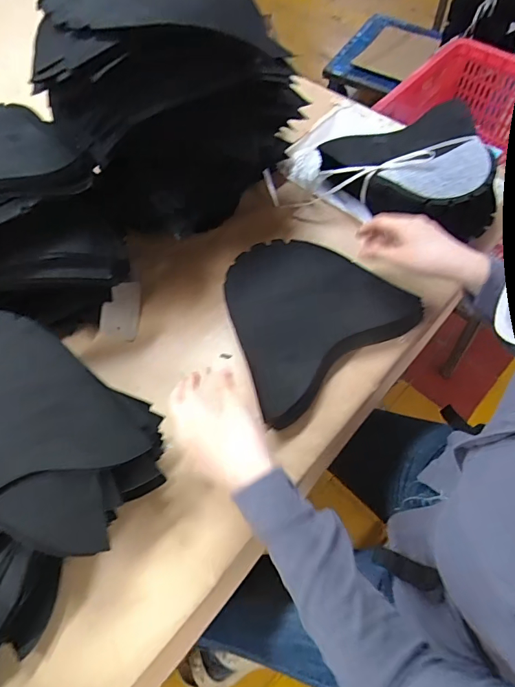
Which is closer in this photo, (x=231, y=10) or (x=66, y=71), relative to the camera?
(x=66, y=71)

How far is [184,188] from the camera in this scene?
0.555 m

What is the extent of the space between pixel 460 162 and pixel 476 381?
932 mm

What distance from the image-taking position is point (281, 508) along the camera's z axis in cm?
37.0

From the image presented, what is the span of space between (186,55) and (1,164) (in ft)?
0.773

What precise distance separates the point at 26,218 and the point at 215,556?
0.440 meters

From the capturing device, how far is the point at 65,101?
0.442m

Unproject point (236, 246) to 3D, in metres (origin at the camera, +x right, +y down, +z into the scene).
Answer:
(-0.034, -0.157, 0.689)

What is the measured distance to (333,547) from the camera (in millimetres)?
372

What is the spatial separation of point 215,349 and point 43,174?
0.294 meters

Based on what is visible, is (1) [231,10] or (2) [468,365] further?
(2) [468,365]

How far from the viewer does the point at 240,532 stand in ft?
1.600

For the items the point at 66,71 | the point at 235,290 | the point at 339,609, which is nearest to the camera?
the point at 339,609

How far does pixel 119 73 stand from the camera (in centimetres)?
43.6

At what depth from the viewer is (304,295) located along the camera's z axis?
0.598 m

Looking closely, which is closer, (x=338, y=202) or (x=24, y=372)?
(x=24, y=372)

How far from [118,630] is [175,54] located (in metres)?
0.611

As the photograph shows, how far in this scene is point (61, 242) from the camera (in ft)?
1.678

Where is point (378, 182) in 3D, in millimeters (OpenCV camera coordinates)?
(178, -238, 629)

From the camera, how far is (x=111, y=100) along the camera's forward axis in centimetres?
44.9

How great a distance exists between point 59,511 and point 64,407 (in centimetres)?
10.3

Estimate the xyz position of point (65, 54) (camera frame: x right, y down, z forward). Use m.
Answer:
(-0.193, -0.290, 0.428)

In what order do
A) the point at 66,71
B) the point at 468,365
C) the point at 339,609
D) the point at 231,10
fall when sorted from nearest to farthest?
the point at 339,609 → the point at 66,71 → the point at 231,10 → the point at 468,365
